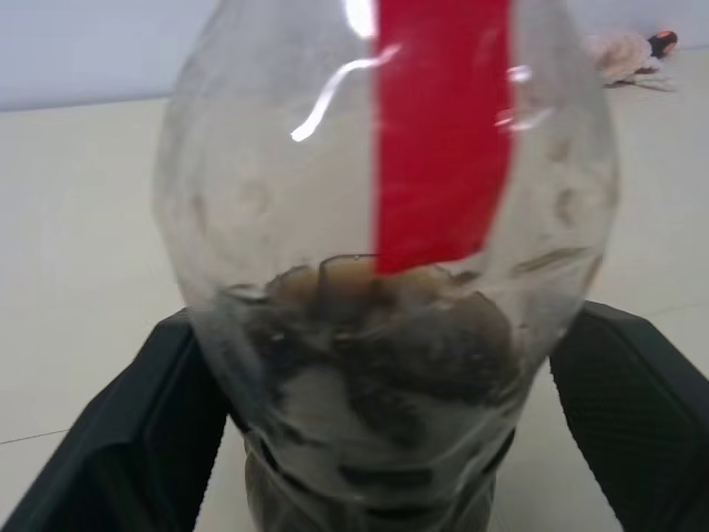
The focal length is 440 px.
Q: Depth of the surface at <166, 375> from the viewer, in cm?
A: 6.5 cm.
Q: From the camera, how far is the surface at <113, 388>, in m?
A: 0.063 m.
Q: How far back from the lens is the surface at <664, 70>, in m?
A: 0.464 m.
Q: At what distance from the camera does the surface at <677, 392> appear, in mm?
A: 61 mm.
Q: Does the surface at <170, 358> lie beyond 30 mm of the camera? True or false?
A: True.
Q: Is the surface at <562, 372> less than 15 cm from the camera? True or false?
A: True.
